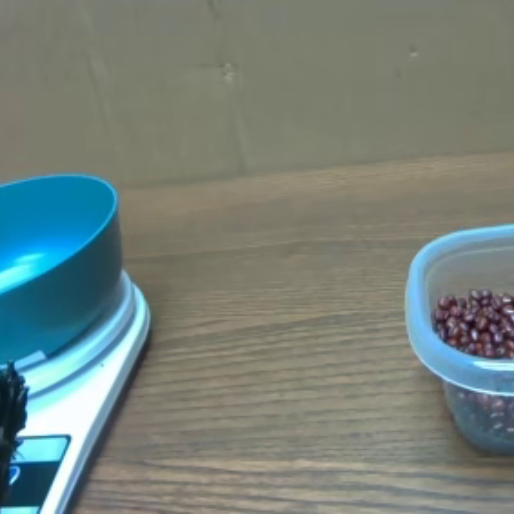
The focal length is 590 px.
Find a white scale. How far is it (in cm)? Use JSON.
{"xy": [77, 378], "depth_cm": 35.2}
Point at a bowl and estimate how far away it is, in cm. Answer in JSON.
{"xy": [24, 260], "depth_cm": 44.2}
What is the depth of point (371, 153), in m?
0.629
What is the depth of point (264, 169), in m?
0.653
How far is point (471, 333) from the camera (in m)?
0.312
